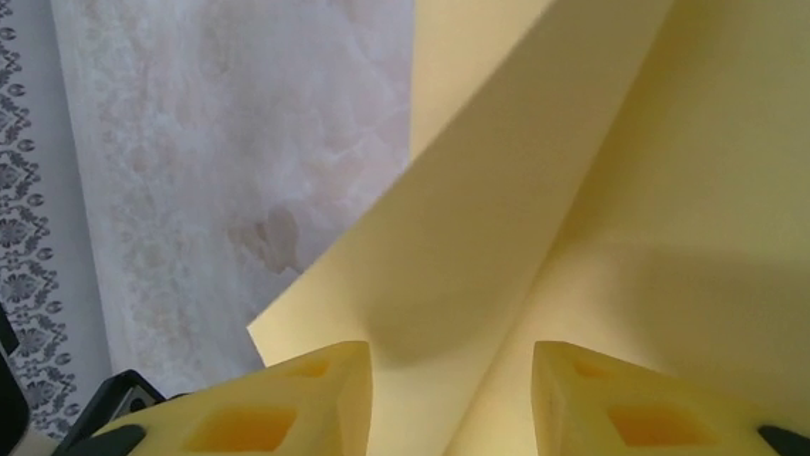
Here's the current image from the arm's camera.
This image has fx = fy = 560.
1. on the wrist cam picture how far up or down is the yellow paper sheet at pixel <712, 260> from where the fingers aim
(Unit: centimetres)
2.0 up
2. How far must the arm move sideways so the gripper is aligned with the yellow paper sheet at pixel <712, 260>? (Unit: centimetres)
4.0 right
